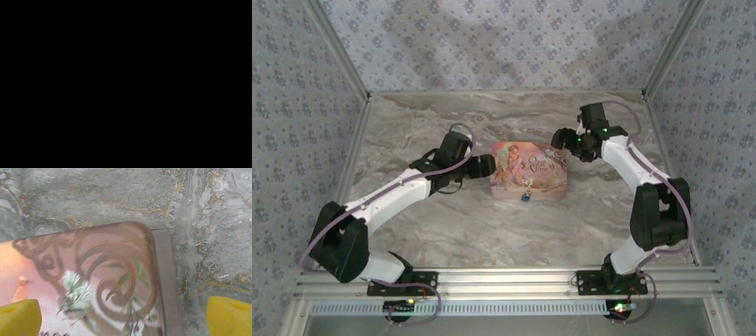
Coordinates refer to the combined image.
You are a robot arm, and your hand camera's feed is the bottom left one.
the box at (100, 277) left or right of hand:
Left
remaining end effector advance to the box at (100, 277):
1.5 inches
